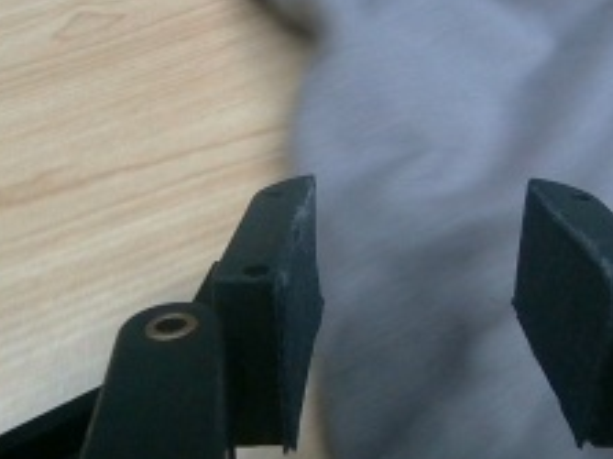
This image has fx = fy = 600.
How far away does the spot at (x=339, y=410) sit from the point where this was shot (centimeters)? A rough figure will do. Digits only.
12
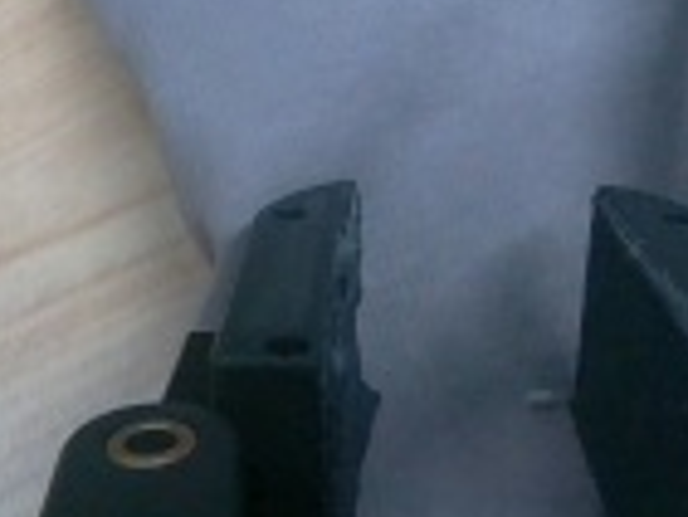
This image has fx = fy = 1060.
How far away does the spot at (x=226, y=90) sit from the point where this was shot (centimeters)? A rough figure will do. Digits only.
11
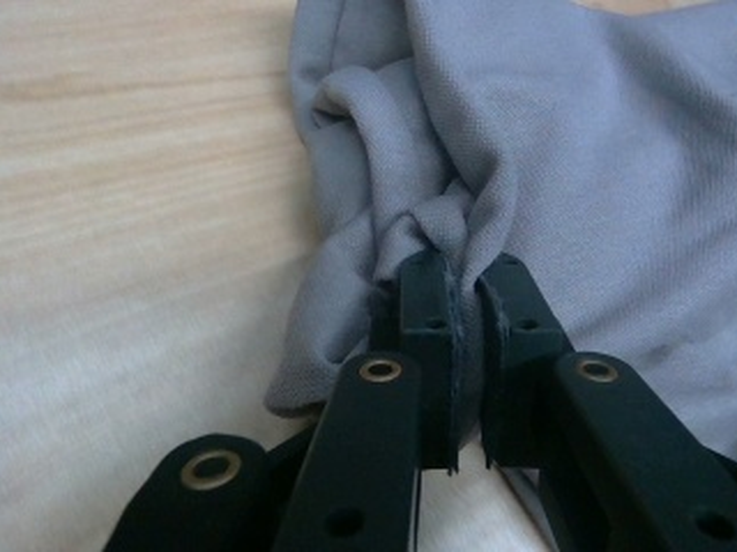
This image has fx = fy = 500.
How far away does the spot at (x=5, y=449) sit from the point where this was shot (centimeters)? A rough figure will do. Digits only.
9
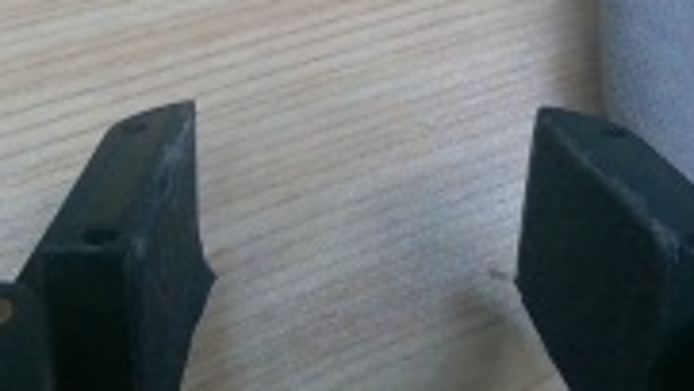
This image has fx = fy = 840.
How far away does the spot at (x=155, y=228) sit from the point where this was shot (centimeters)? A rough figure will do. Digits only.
8
